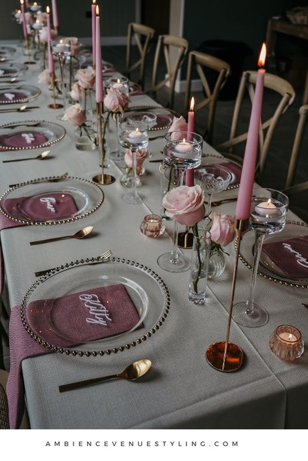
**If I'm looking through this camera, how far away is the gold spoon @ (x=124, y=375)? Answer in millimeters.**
approximately 1252 mm

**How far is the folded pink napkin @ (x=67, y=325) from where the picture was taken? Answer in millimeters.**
approximately 1351 mm

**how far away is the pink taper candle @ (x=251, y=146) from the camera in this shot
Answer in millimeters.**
approximately 1040 mm

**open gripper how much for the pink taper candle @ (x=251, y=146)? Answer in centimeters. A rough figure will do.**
approximately 2 cm

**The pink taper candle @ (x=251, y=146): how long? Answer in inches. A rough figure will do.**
approximately 11 in

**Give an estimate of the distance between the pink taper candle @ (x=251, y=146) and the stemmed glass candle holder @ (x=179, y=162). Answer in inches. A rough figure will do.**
approximately 19 in

